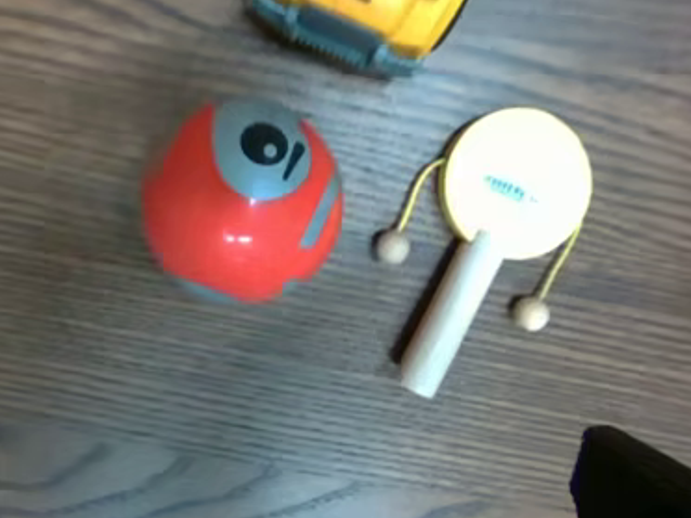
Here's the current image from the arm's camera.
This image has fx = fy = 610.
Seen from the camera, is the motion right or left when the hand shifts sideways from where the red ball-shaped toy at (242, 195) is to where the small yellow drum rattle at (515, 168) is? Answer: right
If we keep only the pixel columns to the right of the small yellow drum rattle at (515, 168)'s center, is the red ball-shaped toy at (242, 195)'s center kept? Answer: no
